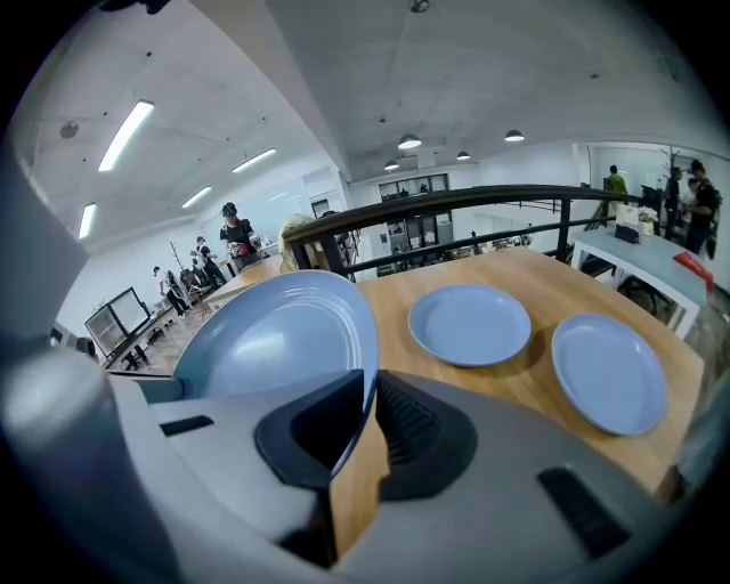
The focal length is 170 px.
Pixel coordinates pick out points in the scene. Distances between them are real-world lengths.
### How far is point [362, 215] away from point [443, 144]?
6.734 meters

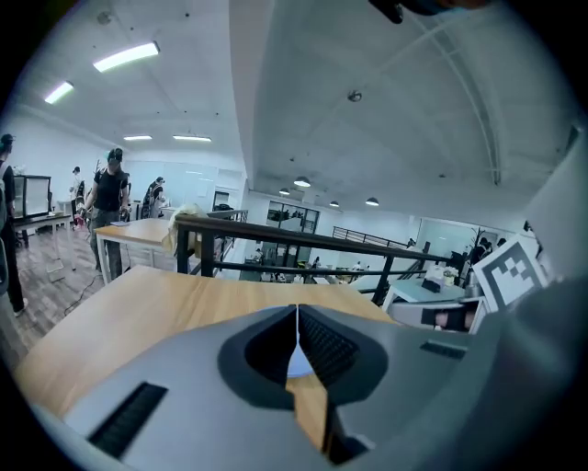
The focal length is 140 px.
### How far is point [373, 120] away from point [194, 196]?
5.582 meters

